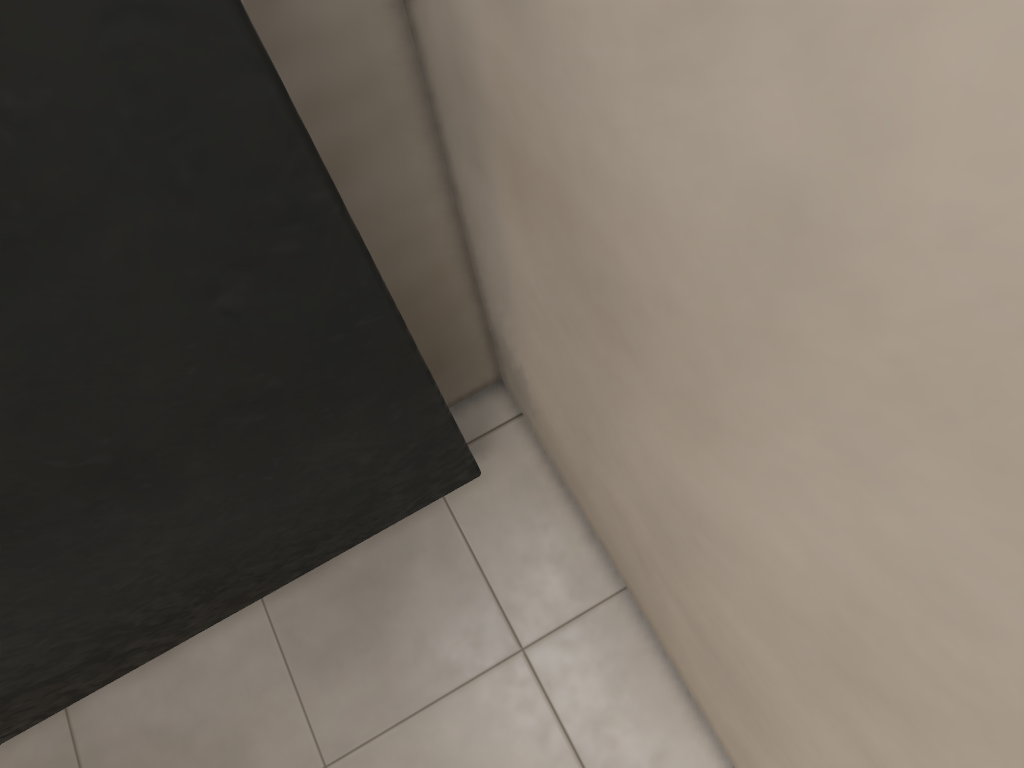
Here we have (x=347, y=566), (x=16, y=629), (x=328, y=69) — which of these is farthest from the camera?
(x=347, y=566)

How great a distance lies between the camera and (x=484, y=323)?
4.369 ft

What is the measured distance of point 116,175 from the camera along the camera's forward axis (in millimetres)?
453

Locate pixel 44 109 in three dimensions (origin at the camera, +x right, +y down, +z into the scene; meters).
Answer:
(-0.275, -0.162, 0.396)

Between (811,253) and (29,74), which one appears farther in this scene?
(29,74)

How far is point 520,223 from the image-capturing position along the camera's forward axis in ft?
2.27

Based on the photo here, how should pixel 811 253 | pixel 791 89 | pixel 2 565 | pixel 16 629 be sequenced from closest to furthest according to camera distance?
pixel 791 89, pixel 811 253, pixel 2 565, pixel 16 629

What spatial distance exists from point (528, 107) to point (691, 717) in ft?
4.03

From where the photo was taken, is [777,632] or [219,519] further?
[219,519]

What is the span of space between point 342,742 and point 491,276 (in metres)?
0.99

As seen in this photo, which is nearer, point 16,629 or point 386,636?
point 16,629

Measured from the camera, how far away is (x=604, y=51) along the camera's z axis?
34.9 centimetres

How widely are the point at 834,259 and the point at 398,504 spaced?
1.17 m

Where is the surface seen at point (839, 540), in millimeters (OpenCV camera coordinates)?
(187, 89, 383)

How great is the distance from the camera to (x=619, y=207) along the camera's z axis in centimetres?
43.4

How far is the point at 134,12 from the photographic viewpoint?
0.38 metres

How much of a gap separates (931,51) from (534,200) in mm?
437

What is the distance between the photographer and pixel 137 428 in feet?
2.30

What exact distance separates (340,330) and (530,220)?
245 mm

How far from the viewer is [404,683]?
1.38 meters

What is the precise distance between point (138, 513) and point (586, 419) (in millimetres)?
584

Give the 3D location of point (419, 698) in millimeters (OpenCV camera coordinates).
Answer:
(-188, 638, 1365)

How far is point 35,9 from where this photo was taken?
0.35 m
